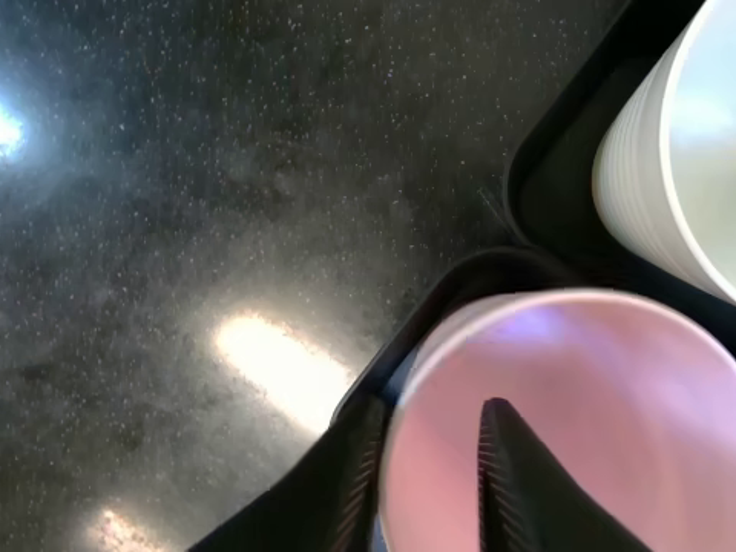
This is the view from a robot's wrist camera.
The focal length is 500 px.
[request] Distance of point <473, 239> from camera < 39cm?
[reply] yes
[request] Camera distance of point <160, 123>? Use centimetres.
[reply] 18.9
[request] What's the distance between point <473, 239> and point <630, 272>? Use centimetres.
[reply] 5.8
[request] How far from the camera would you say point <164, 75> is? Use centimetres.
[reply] 18.8
